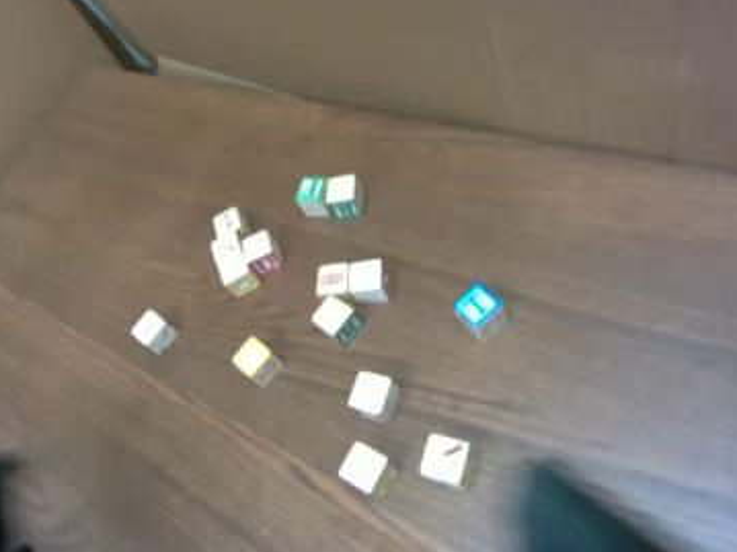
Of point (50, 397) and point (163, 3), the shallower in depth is point (50, 397).
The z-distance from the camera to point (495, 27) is 22.5 in.
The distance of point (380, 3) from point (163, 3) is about 15.1 in.
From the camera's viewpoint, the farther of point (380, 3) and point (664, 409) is point (380, 3).
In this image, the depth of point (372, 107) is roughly 30.7 in.
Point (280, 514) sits 22.4 in from the camera.
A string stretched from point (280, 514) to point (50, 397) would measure 12.7 in.
